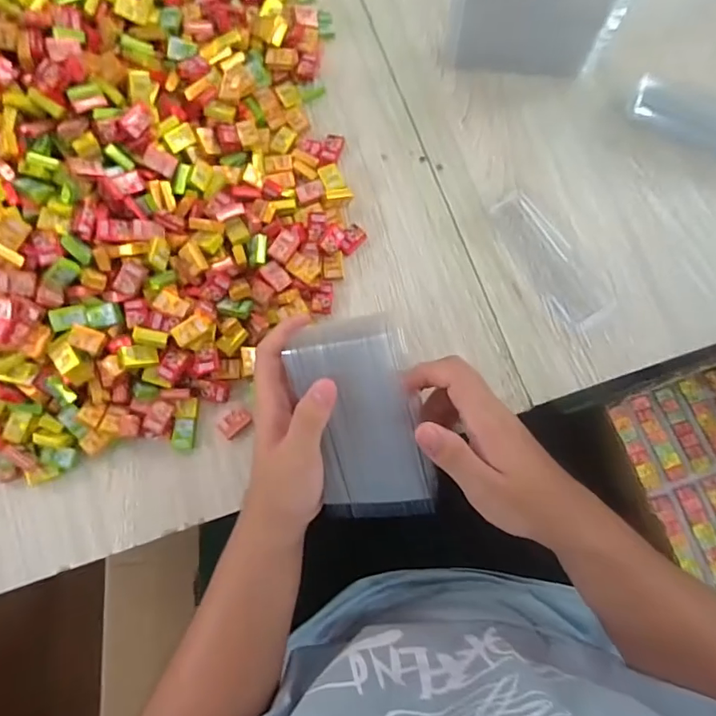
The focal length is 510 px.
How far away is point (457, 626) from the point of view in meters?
0.416

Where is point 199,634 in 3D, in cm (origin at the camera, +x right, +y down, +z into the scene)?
(-11.6, 20.2, 37.2)

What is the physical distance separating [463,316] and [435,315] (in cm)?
2.4

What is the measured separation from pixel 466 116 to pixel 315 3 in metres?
0.195

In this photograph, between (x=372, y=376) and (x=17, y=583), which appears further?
(x=17, y=583)

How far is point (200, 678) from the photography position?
1.198 ft

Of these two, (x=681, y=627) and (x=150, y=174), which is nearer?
(x=681, y=627)

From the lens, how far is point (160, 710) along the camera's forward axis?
0.369 metres

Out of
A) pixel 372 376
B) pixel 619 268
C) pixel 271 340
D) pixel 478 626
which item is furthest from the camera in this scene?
pixel 619 268

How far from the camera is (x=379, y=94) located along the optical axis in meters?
0.502

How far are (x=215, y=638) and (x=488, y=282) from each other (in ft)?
1.169

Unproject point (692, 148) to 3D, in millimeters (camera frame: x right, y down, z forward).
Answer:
(309, -194, 471)

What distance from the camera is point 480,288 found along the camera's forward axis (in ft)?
1.465

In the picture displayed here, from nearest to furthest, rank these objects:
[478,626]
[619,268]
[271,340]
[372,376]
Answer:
1. [372,376]
2. [271,340]
3. [478,626]
4. [619,268]

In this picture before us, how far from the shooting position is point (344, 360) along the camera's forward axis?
0.331 meters

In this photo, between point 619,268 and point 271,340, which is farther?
point 619,268

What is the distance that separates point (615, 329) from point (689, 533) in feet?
1.418

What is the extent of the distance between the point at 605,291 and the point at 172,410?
38.3cm

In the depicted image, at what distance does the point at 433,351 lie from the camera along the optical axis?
1.428 ft

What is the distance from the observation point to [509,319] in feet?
1.439

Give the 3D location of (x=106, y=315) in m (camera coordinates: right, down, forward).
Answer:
(-0.200, -0.034, 0.406)

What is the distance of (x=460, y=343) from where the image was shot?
436 millimetres

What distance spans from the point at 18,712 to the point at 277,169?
1.051 meters
